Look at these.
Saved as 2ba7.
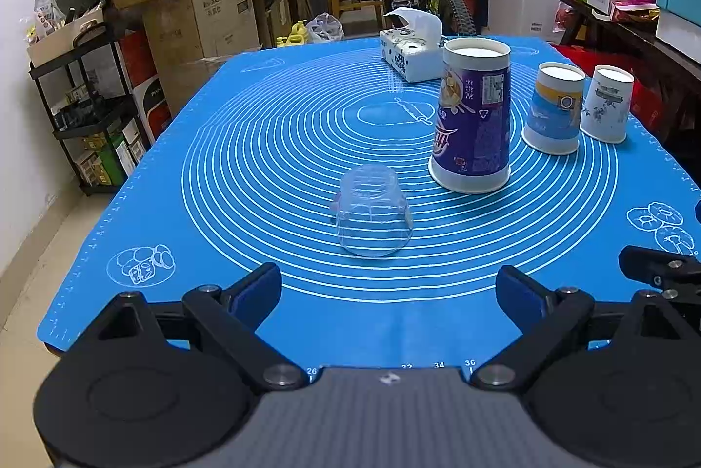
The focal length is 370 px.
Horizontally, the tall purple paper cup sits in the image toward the right.
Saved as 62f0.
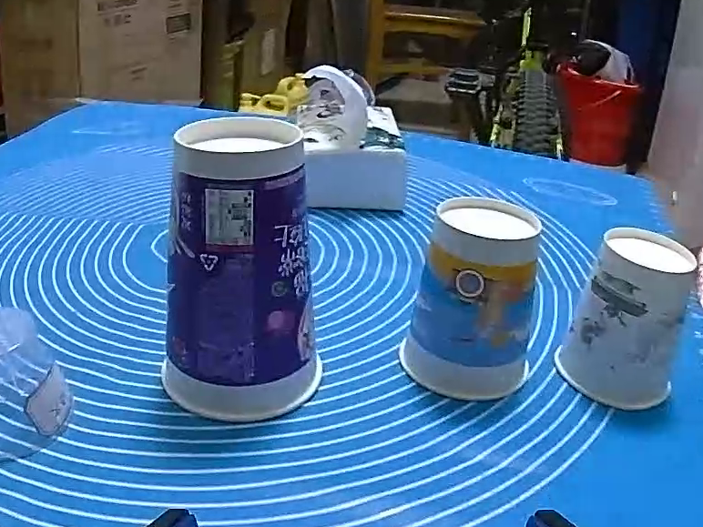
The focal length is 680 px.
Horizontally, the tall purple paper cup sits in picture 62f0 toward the left.
